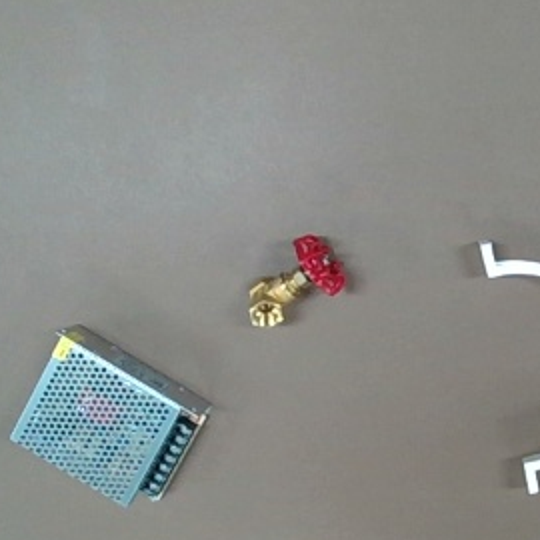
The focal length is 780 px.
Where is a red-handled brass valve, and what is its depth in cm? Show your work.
Pixel: (319, 271)
Edge pixels: (251, 299), (335, 257)
Size in the image = √((335 − 251)² + (299 − 257)²) = 94 px
Real size ≈ 7.3 cm
Distance = focal length × real size ÷ size in the image = 780 × 7.3 ÷ 94 = 60.6 cm
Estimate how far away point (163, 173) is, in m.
0.61
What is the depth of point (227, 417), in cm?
63.7
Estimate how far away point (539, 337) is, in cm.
60.6
